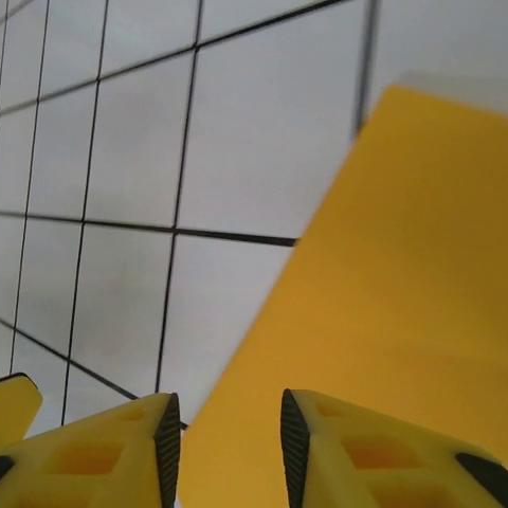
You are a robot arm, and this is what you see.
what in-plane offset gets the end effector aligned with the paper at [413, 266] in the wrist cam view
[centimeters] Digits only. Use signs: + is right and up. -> +6.3, +0.6
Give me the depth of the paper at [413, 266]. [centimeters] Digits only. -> 14.3
